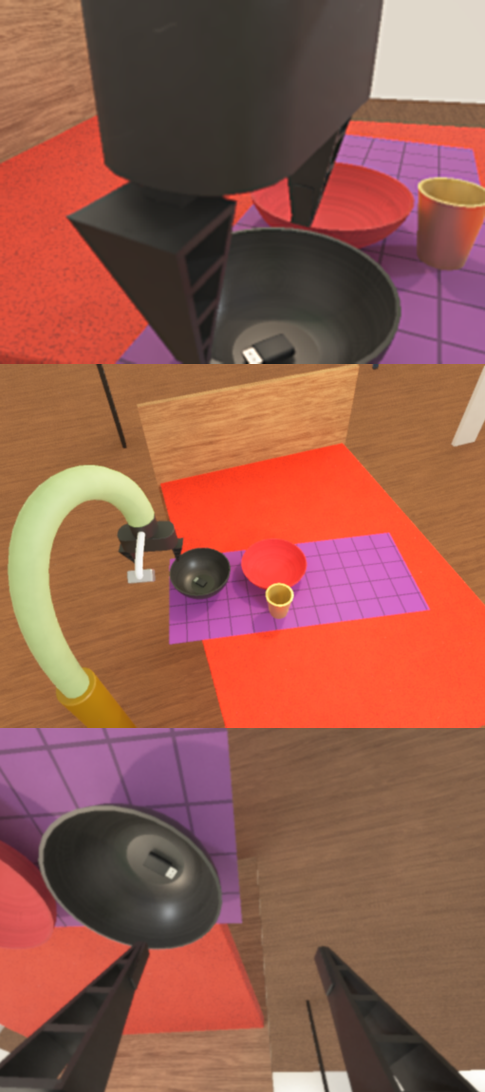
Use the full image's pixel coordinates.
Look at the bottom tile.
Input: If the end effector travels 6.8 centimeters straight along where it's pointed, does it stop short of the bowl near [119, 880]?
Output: Yes
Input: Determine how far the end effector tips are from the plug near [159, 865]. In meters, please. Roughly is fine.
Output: 0.16 meters
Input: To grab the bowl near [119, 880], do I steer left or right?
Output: Left
